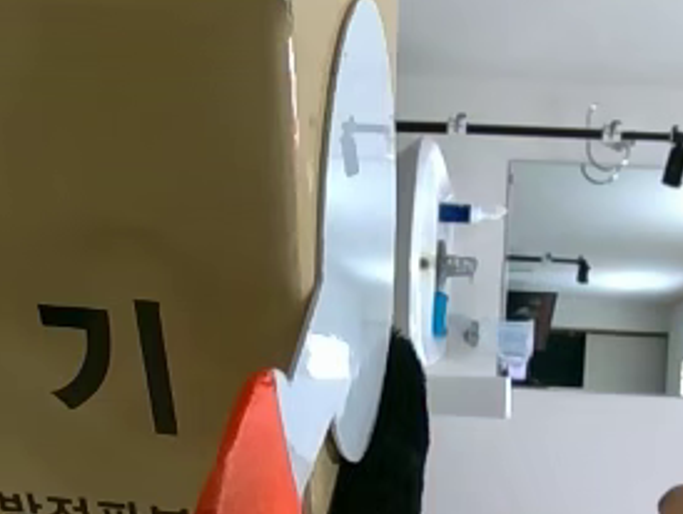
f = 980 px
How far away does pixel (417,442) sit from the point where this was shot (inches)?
approximately 7.1 inches

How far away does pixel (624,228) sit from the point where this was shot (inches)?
approximately 113.2 inches

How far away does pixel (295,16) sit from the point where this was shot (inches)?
approximately 4.1 inches

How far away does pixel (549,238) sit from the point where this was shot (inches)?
approximately 116.5 inches

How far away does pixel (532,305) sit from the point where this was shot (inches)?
approximately 116.1 inches

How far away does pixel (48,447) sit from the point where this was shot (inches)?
approximately 5.2 inches

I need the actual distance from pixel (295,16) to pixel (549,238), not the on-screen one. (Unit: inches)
approximately 115.1 inches

